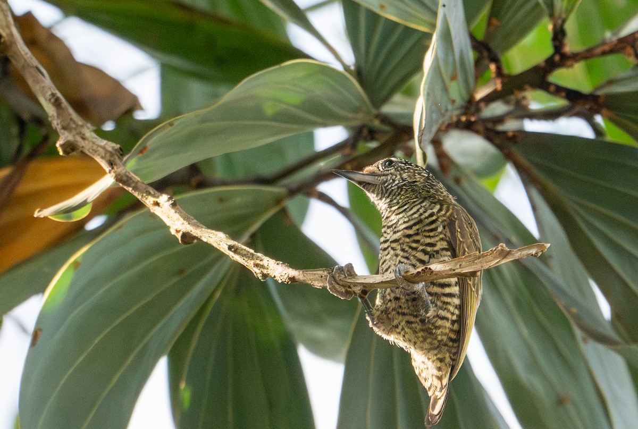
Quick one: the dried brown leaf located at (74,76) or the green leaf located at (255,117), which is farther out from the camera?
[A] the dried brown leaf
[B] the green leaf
[A] the dried brown leaf
